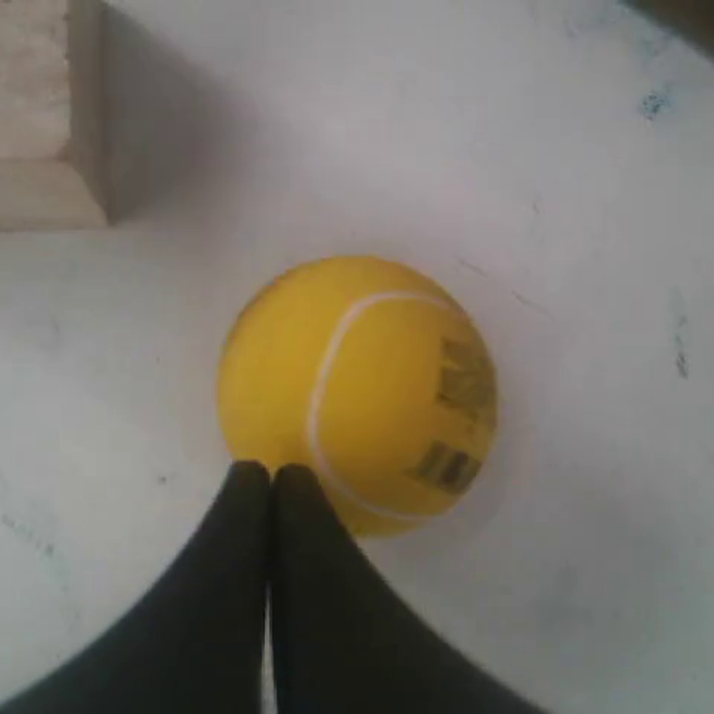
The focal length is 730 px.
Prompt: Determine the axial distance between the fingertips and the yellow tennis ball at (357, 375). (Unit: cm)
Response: Around 1.7 cm.

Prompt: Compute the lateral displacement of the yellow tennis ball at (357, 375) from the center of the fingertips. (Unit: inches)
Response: Right: 0.6 in.

